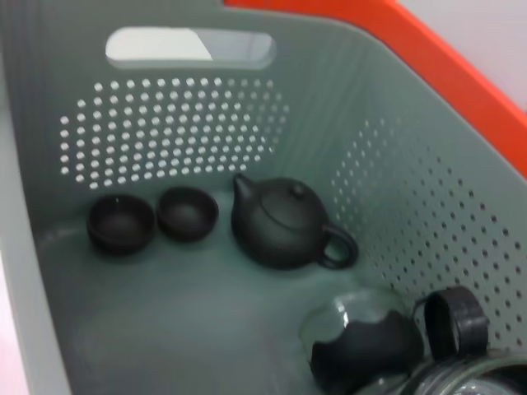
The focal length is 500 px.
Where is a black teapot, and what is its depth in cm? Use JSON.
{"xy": [281, 224], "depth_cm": 37.8}
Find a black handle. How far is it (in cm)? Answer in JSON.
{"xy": [328, 262], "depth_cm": 41.3}
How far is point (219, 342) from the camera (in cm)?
34.6
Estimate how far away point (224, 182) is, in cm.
41.7
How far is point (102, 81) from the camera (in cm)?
29.9
